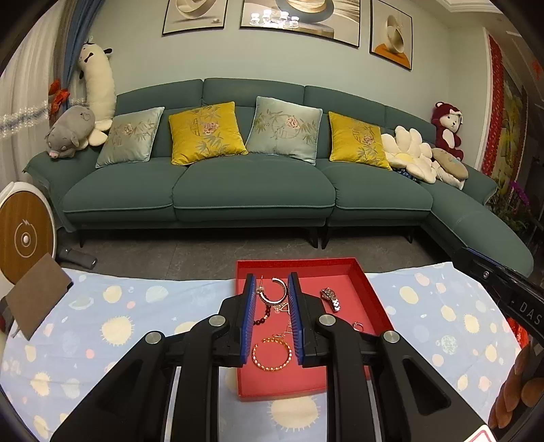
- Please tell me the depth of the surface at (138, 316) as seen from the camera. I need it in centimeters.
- ~29.0 cm
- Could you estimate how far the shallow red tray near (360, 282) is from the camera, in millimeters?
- ~378 mm
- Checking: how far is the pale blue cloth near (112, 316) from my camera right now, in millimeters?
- ~274 mm
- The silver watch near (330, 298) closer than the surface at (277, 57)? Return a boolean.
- true
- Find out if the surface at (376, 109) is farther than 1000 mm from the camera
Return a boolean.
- true
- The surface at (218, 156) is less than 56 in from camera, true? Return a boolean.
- true
